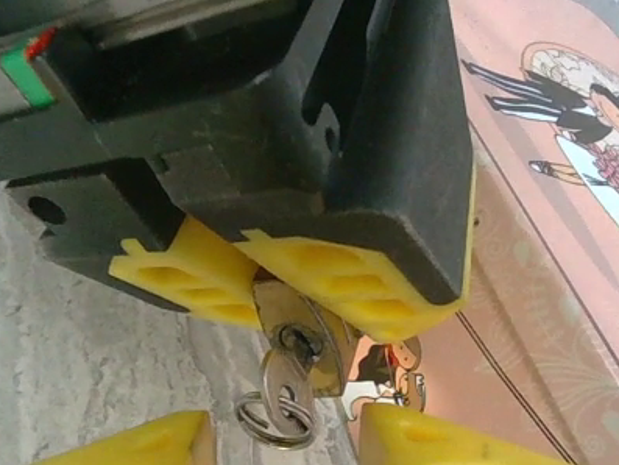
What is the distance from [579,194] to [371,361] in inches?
2.84

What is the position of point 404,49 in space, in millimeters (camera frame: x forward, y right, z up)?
(91, 14, 28)

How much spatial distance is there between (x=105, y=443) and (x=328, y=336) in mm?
45

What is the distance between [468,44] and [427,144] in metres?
0.122

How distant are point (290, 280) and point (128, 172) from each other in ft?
0.098

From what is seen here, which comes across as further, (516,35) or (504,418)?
(516,35)

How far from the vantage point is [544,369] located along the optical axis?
13.7 centimetres

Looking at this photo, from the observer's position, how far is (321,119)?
0.220ft

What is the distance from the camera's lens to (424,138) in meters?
0.083

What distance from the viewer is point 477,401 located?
154 millimetres

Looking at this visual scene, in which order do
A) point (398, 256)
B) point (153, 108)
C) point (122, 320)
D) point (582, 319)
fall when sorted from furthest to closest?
point (122, 320)
point (582, 319)
point (398, 256)
point (153, 108)

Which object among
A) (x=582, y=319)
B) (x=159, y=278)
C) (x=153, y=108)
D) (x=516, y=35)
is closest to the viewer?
(x=153, y=108)

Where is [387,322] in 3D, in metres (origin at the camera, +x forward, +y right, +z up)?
(0.110, 0.014, -0.016)

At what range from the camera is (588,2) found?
0.584 m

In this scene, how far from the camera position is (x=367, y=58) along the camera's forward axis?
3.38 inches

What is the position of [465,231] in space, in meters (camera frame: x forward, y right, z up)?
(0.103, 0.026, 0.000)

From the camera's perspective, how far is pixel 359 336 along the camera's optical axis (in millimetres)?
122

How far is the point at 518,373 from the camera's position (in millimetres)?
144

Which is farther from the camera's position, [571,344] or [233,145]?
[571,344]

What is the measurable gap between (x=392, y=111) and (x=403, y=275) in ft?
0.077

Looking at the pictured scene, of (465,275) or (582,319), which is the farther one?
(582,319)

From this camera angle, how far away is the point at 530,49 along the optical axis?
8.65 inches
